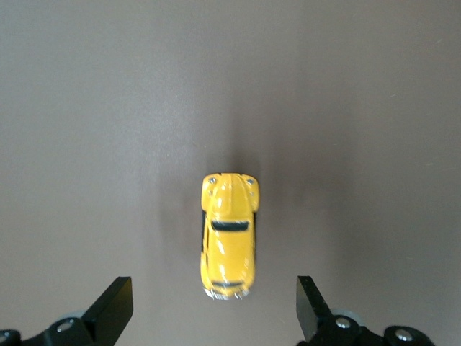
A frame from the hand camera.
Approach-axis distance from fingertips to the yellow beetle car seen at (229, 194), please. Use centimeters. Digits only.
5.8
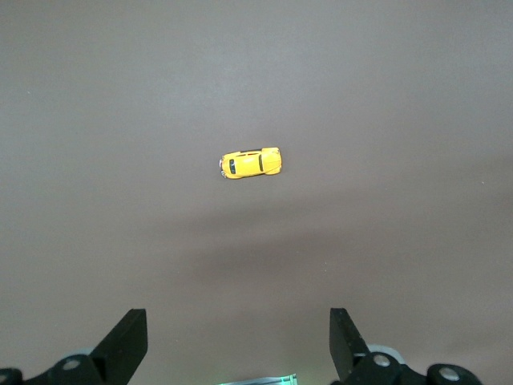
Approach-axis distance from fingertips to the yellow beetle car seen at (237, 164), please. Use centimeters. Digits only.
38.3
